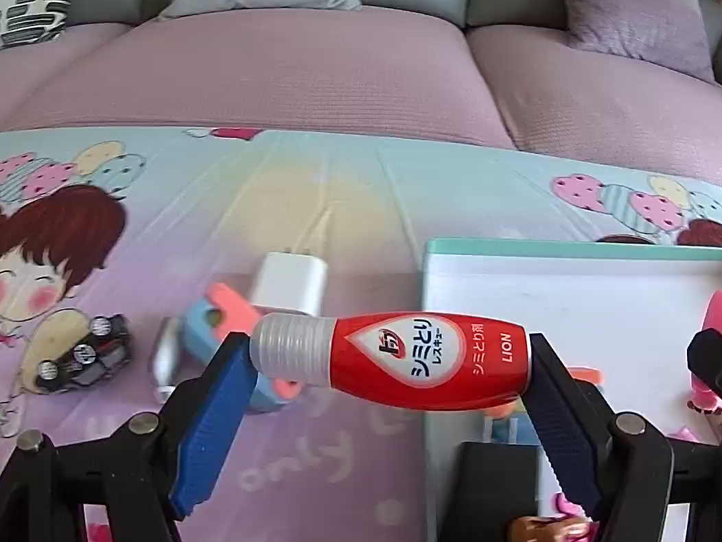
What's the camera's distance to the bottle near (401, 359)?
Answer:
10.1 centimeters.
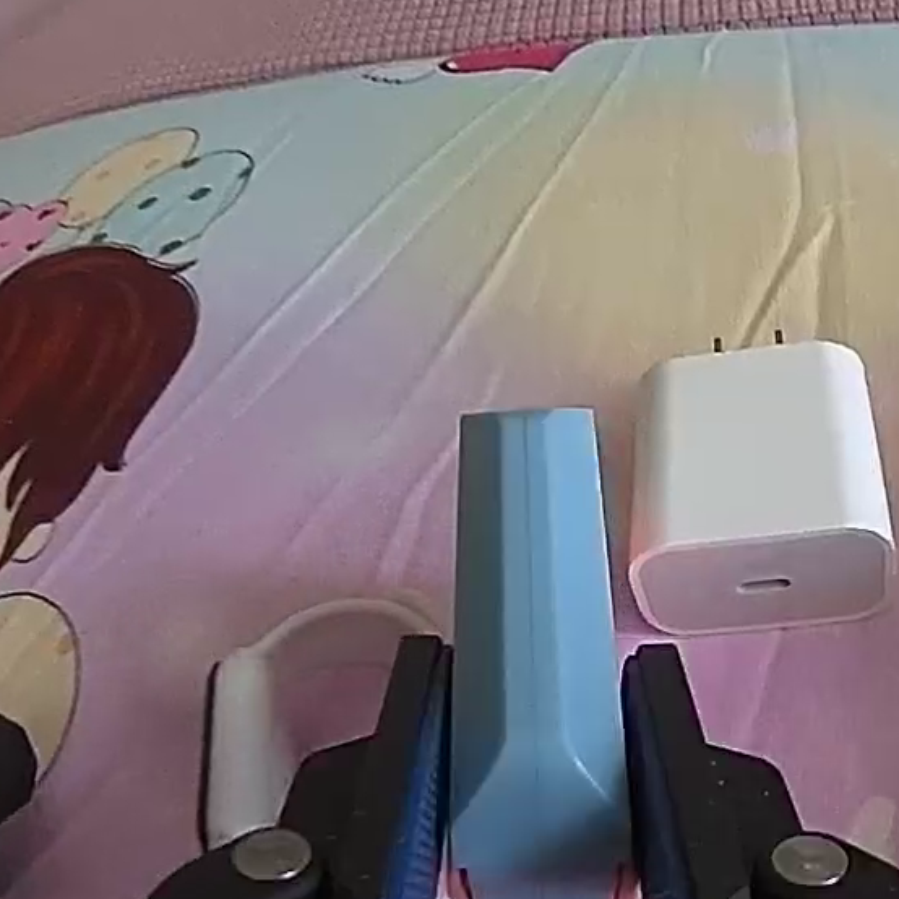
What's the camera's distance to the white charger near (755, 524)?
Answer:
15.0 centimeters.
